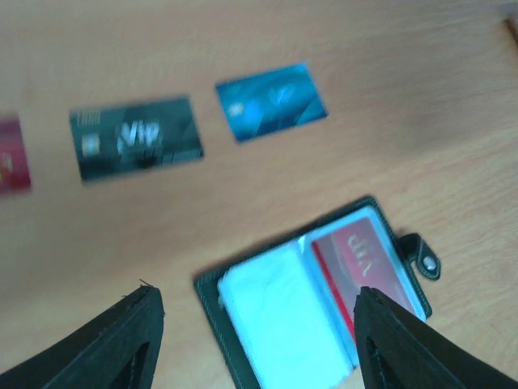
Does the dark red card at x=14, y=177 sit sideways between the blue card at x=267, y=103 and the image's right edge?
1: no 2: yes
1

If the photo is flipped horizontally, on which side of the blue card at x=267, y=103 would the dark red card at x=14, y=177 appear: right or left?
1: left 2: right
2

